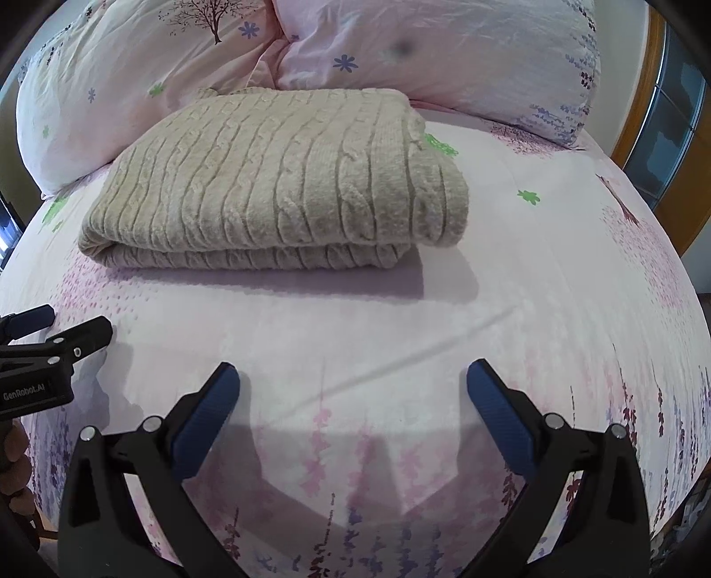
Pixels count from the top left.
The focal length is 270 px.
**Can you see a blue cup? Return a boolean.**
false

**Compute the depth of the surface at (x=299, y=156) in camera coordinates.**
10.5 centimetres

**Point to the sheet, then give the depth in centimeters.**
(x=533, y=289), 13.4 centimetres

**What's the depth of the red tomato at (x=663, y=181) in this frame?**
This photo doesn't show any red tomato.

